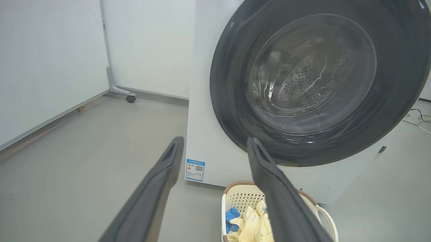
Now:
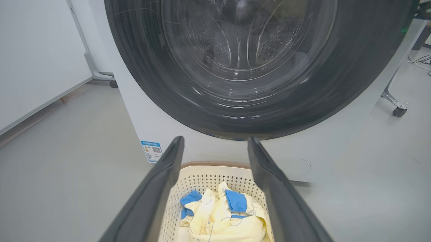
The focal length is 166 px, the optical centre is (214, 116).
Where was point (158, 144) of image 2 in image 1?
[203, 163]
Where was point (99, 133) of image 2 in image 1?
[124, 147]
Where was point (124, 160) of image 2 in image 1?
hidden
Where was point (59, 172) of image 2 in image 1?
[90, 185]
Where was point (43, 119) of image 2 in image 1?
[58, 127]
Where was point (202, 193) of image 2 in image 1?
[242, 210]
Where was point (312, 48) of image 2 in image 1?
[349, 102]
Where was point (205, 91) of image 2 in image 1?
[263, 123]
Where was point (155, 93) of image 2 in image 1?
[227, 121]
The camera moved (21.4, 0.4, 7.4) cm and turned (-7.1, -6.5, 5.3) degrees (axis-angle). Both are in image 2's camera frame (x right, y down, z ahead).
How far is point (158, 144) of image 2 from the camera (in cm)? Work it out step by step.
Match in image 1: (203, 163)
Lens distortion: small
Without the rotation = (203, 163) rotated by (7.1, 6.5, -5.3) degrees = (225, 141)
Parallax in x = 225 − 158 = 67 px
Pixels from centre = 225 − 214 = 11 px
Depth = (focal length × move right − pixels from centre × move ahead) / parallax = (166 × 21.4 − 11 × 7.4) / 67 = (3552.4 − 81.4) / 67 = 3471 / 67 = 51.8 cm
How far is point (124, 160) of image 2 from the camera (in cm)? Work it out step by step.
Match in image 1: hidden, so can't triangulate
Depth by eye ≈ 63.3 cm
